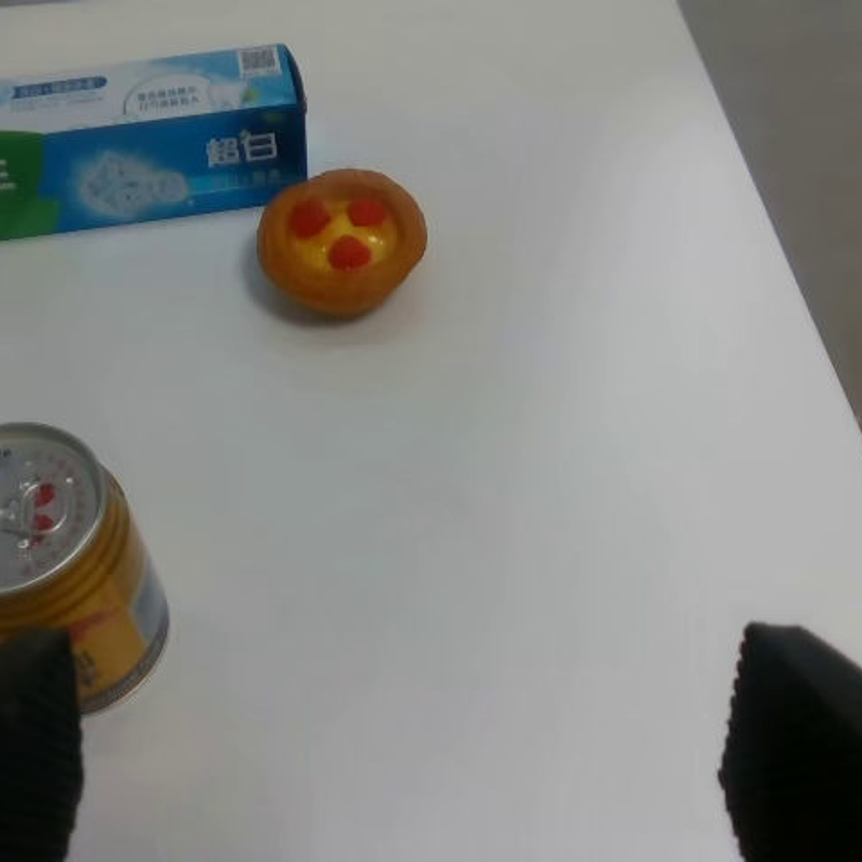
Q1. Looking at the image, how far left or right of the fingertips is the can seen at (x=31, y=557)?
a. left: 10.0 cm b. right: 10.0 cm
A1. a.

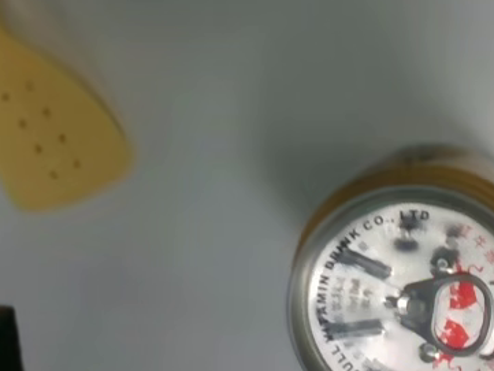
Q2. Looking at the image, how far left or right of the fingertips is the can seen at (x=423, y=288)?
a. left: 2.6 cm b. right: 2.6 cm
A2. b.

